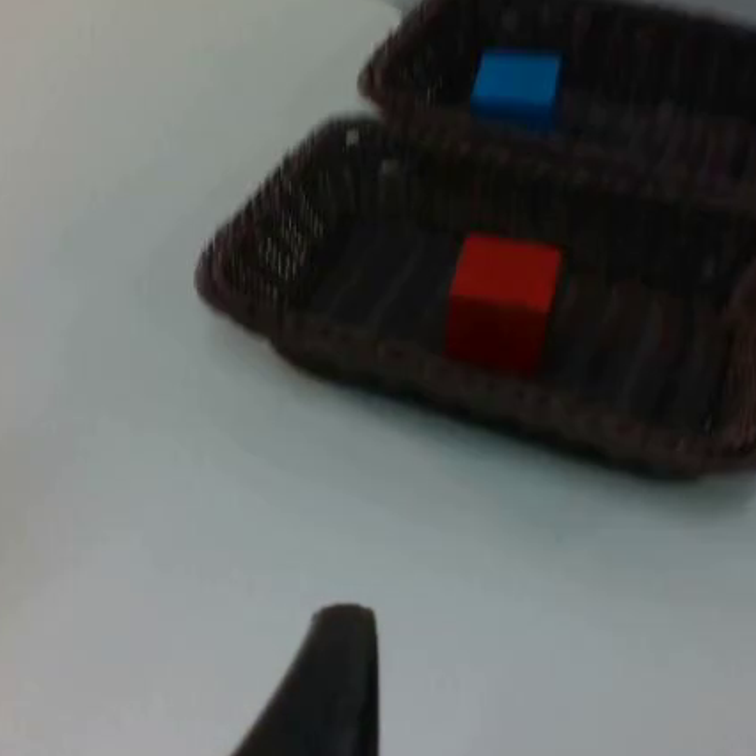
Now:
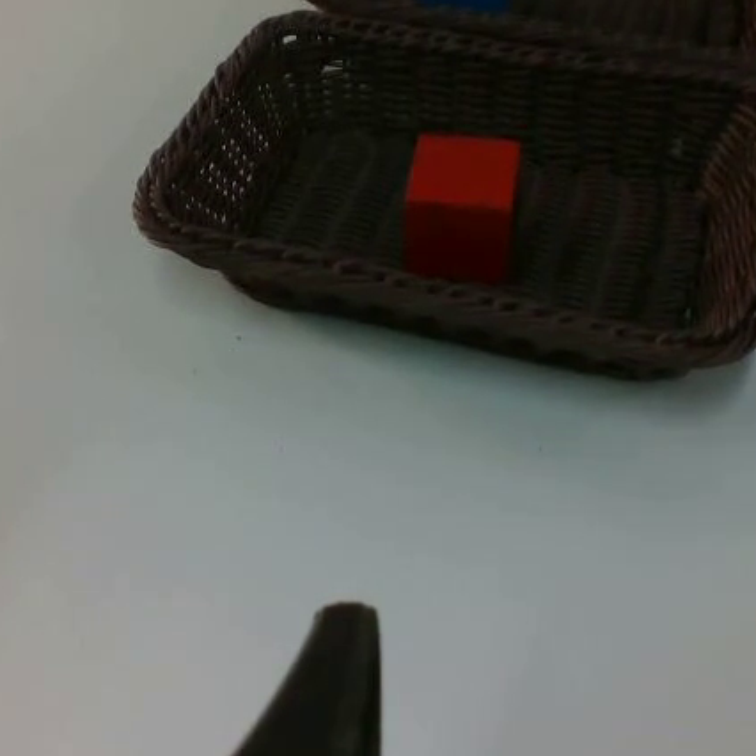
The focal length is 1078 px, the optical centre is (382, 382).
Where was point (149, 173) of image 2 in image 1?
[213, 245]
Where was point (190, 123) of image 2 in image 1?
[254, 203]
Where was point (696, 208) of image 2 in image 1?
[722, 328]
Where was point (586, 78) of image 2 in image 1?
[627, 198]
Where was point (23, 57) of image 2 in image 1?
[101, 130]
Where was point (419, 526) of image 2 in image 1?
[436, 600]
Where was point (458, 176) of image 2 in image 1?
[502, 275]
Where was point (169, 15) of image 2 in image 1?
[240, 104]
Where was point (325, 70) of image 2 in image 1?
[383, 168]
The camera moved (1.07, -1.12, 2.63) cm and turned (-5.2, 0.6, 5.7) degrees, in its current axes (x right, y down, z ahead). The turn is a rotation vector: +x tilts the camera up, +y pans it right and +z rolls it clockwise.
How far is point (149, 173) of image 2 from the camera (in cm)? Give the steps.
Same point in image 1: (213, 245)
Lens distortion: small
With the camera's turn undone = (213, 245) rotated by (5.2, -0.6, -5.7) degrees = (181, 162)
Parallax in x = 181 - 149 = 32 px
Pixels from centre = 181 - 382 = -201 px
Depth = (focal length * move right - pixels from centre * move ahead) / parallax = (1078 * 1.07 - (-201) * 2.63) / 32 = (1153.46 - (-528.63)) / 32 = 1682.09 / 32 = 52.6 cm
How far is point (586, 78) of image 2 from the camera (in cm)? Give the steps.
Same point in image 1: (627, 198)
Lens distortion: small
With the camera's turn undone = (627, 198) rotated by (5.2, -0.6, -5.7) degrees = (595, 73)
Parallax in x = 595 - 586 = 9 px, too small to triangulate
Depth by eye ~ 56.1 cm
